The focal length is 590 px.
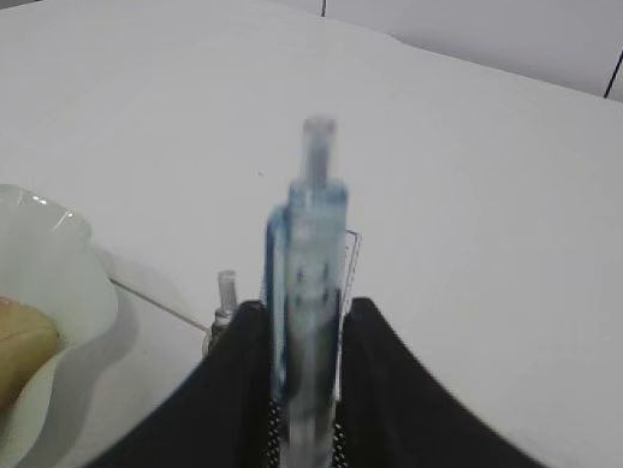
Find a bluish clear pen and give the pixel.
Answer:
[307, 274]

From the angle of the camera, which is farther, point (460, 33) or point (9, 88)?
point (460, 33)

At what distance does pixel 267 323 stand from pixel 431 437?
41mm

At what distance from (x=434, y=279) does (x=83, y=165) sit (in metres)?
0.289

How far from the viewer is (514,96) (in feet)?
2.262

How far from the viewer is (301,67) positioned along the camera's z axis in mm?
696

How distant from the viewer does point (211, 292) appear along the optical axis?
369 millimetres

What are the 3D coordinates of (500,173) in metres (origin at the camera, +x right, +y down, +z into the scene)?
(0.171, -0.055, 0.534)

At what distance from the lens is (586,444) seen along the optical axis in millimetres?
309

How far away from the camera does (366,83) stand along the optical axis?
0.679m

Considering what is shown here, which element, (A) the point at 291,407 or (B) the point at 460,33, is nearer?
(A) the point at 291,407

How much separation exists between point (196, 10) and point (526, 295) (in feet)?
2.153

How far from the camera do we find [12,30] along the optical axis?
700 mm

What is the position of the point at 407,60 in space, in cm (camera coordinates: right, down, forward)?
(12.4, -22.5, 75.5)

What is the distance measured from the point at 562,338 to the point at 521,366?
0.041 meters

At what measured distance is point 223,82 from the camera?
639 mm

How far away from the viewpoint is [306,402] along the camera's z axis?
4.68 inches

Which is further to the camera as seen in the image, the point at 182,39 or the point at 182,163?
the point at 182,39
